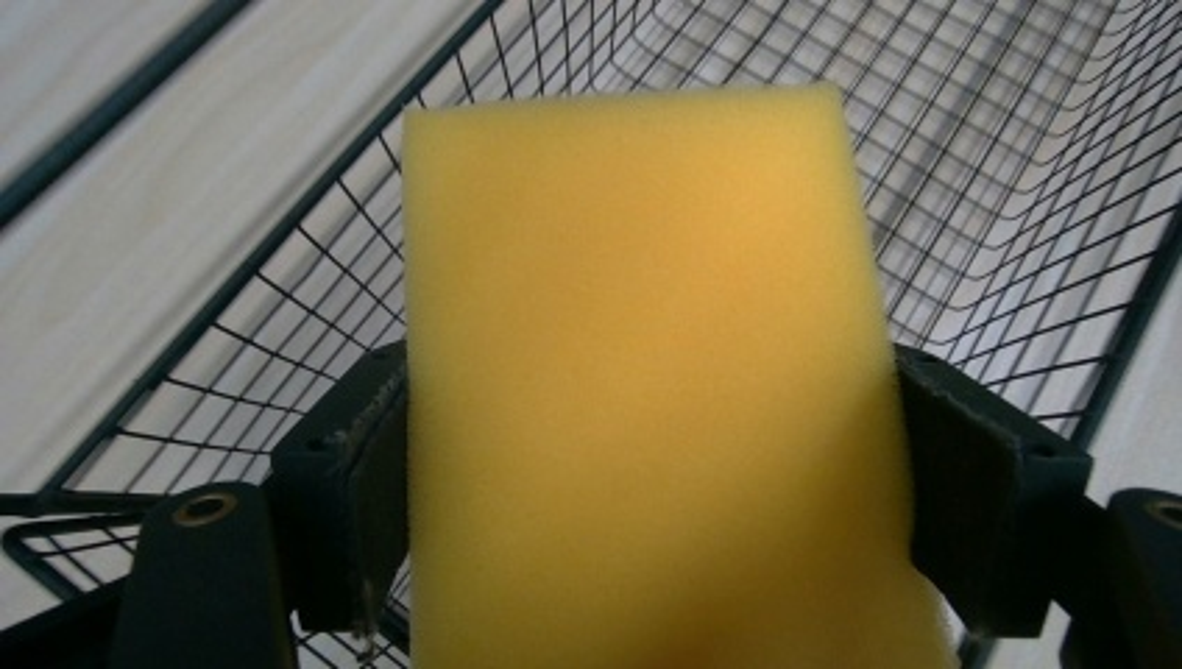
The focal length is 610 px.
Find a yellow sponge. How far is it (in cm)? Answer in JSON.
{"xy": [662, 505], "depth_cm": 7.8}
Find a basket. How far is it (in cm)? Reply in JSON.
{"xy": [1016, 101], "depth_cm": 21.9}
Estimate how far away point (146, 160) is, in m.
0.207
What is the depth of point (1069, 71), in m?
0.224
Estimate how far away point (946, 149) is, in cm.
21.2
